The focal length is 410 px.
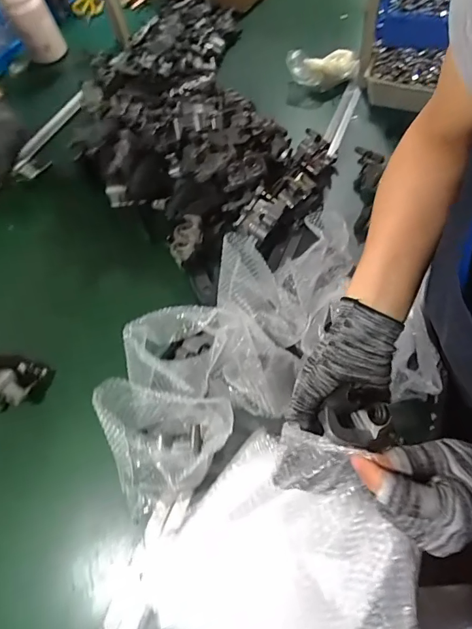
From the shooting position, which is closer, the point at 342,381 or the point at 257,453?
the point at 342,381

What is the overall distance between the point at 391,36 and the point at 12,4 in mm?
866

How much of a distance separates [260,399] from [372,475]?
23.9 centimetres

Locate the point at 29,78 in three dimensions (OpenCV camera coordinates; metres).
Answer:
(-0.565, -0.655, 1.155)

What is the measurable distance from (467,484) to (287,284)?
1.344 ft

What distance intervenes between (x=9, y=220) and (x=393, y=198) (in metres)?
0.734

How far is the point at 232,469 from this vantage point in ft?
1.669

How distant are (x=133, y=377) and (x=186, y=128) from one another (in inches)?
17.26

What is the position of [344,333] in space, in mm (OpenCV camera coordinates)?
(95, 15, 346)

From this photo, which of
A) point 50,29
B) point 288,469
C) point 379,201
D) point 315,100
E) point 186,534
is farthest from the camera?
point 50,29

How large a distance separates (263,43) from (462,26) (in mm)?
1021

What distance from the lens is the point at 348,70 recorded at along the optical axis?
878mm

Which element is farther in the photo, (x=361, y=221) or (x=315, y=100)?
(x=315, y=100)

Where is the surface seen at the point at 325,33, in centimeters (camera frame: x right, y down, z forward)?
(26.8, -83.6, 114.9)

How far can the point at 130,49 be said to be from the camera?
3.429 ft

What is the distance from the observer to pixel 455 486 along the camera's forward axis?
28.1cm

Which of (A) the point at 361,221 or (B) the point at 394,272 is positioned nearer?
(B) the point at 394,272

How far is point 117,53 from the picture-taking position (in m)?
1.062

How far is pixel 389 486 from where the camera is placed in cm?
27.7

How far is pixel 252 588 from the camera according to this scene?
1.473 feet

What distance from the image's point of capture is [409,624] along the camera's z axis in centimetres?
32.8

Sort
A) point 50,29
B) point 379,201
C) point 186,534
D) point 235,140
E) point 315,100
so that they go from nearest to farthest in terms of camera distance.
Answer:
point 379,201, point 186,534, point 235,140, point 315,100, point 50,29

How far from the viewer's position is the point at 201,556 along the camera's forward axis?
0.478 meters
